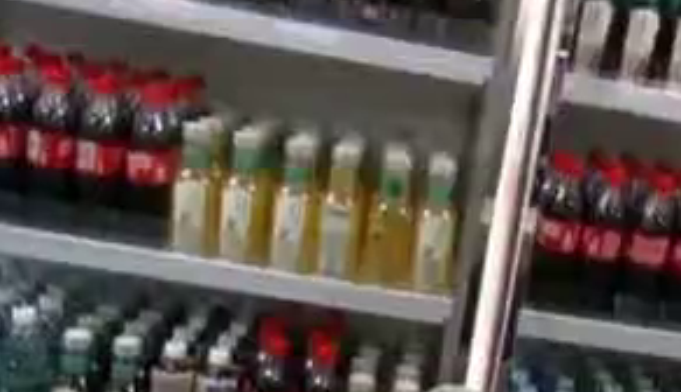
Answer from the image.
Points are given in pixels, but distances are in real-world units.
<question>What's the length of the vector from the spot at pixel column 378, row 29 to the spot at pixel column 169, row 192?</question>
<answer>39.6 centimeters</answer>
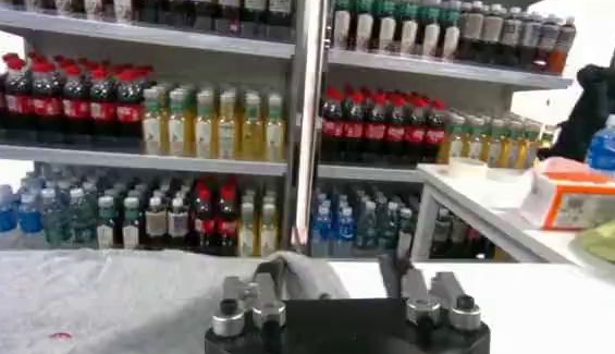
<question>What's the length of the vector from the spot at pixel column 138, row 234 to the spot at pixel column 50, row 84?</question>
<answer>49.7 centimeters</answer>
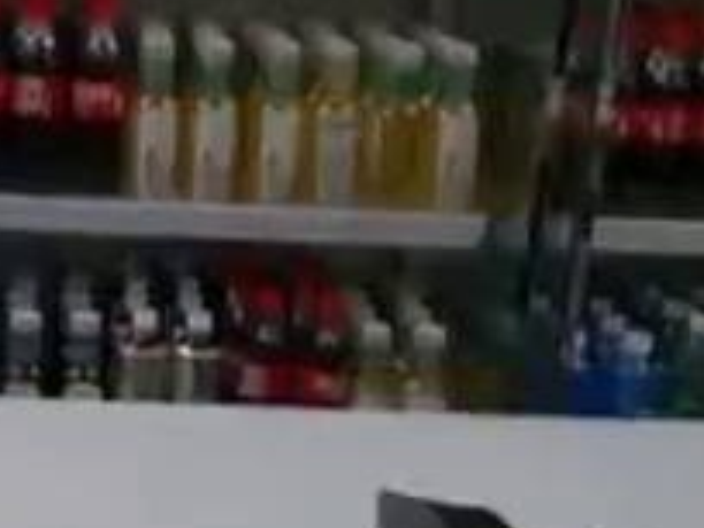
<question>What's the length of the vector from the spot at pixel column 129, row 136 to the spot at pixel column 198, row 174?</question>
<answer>9.5 centimeters</answer>
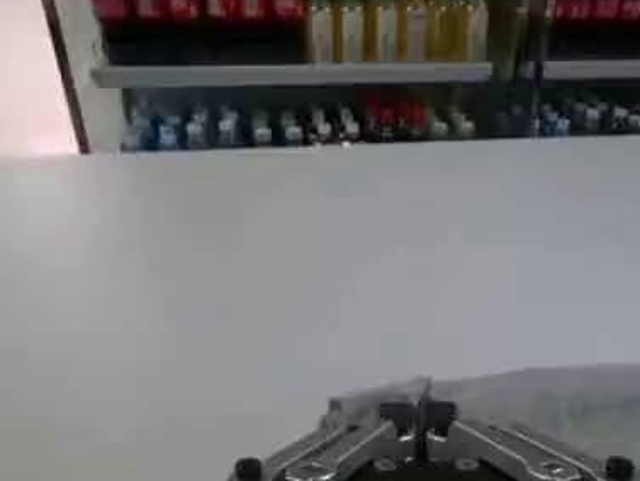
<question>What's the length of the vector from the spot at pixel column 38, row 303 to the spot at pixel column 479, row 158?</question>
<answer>41.1 centimeters</answer>
